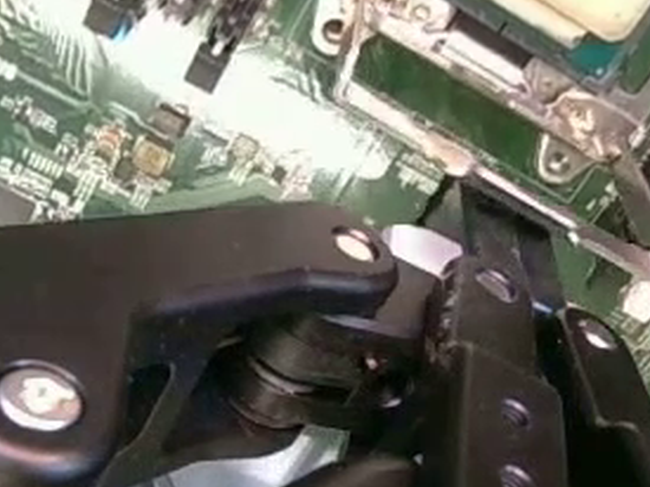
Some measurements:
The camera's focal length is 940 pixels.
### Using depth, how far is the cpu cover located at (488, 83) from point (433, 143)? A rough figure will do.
approx. 2 cm

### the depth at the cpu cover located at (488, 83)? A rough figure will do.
approx. 19 cm

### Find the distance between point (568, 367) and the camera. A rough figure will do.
approx. 12 cm

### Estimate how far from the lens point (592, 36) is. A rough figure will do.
approx. 18 cm

